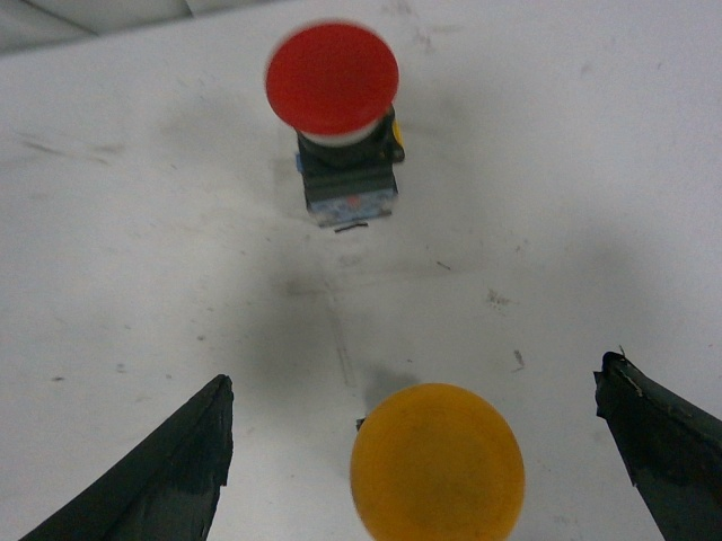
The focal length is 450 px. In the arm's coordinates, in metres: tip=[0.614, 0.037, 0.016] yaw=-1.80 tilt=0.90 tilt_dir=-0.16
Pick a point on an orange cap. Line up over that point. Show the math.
Orange cap: at (439, 460)
Where the gripper would land: (396, 379)
Error right in the image ≈ 0.008 m
Error up in the image ≈ -0.018 m
Image right, in the arm's axes = (cos(yaw), sin(yaw)) = (cos(-1.80), sin(-1.80)) = (-0.227, -0.974)
Image up, in the arm's axes = (-sin(yaw), cos(yaw)) = (0.974, -0.227)
Move = error right × image right + error up × image up = 0.008 × (-0.227, -0.974) + (-0.018) × (0.974, -0.227) = (-0.019, -0.004) m
Target = tip + move = (0.614, 0.037) + (-0.019, -0.004) = (0.595, 0.033) m
Distance to move = √((-0.019)² + (-0.004)²) = 0.019 m
Lined up before the move (within 0.02 m)? 0.019 < 0.02, so yes
